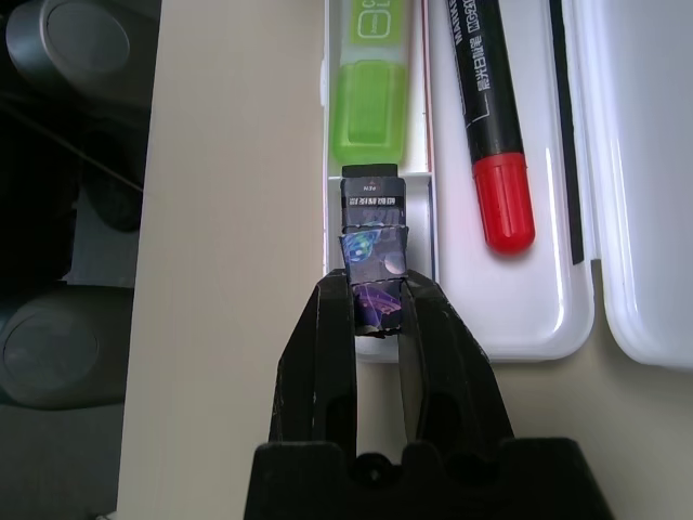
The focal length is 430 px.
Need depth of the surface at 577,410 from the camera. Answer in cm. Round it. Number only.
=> 14
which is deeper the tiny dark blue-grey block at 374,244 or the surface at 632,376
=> surface at 632,376
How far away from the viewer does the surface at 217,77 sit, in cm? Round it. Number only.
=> 17
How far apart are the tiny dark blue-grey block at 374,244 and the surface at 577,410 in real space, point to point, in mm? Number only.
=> 95
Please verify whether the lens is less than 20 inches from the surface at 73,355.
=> yes
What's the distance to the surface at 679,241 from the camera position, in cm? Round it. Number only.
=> 11
